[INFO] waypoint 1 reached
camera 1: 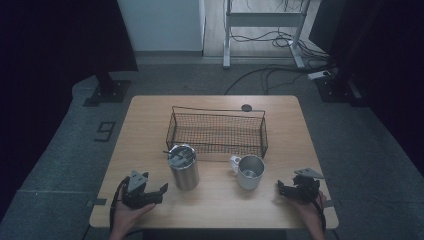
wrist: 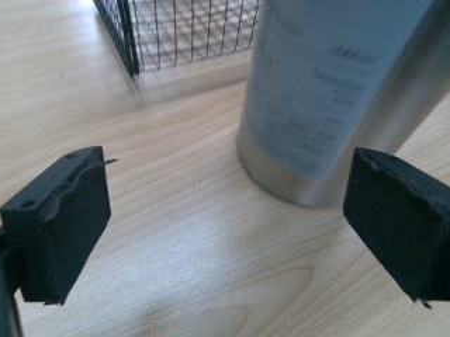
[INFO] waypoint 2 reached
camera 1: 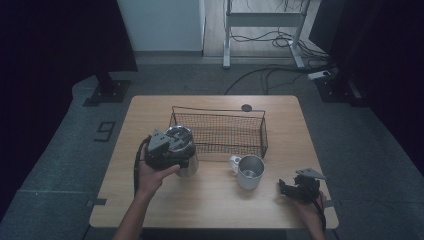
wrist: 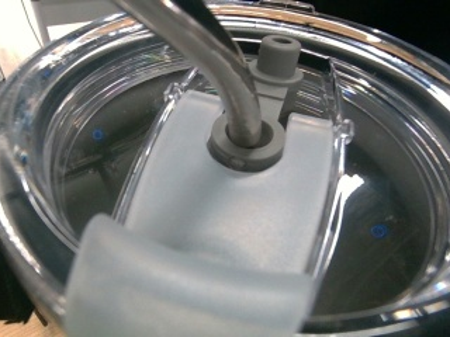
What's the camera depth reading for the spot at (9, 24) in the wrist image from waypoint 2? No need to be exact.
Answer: 216 centimeters.
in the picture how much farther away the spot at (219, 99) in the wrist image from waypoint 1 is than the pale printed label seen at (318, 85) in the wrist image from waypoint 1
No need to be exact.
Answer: 11 centimeters.
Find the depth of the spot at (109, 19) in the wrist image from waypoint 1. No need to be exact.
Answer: 26 centimeters.
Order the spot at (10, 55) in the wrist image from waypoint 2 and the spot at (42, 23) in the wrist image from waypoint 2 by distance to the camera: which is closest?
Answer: The spot at (42, 23) in the wrist image from waypoint 2.
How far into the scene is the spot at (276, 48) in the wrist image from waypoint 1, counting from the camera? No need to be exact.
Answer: 12 centimeters.
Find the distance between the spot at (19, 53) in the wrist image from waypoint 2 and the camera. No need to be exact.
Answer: 186 centimeters.
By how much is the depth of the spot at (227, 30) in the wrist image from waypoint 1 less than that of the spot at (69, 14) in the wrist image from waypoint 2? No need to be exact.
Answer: 137 centimeters.
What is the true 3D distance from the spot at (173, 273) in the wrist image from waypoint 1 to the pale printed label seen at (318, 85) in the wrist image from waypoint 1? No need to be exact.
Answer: 11 centimeters.
